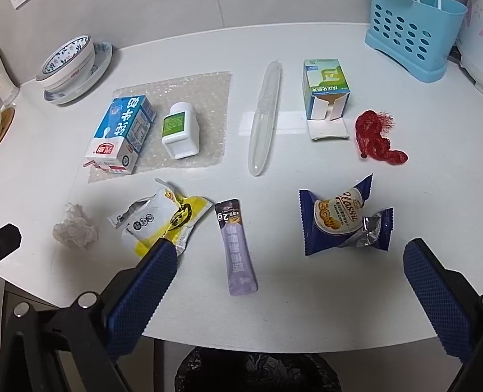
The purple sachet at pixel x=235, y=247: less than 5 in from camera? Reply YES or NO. NO
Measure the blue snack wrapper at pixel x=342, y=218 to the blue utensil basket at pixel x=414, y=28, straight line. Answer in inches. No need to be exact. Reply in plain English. Roughly 12 in in a straight line.
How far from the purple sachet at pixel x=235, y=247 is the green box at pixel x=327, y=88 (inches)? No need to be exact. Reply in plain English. roughly 8 in
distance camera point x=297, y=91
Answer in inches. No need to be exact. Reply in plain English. Roughly 15 in.
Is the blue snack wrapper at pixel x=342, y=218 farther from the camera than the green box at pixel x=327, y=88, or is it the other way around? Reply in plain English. the green box
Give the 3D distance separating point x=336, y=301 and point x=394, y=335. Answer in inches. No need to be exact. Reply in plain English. My estimate is 3 in.
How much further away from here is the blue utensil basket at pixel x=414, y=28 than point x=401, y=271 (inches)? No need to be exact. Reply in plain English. The blue utensil basket at pixel x=414, y=28 is 2 in farther back.
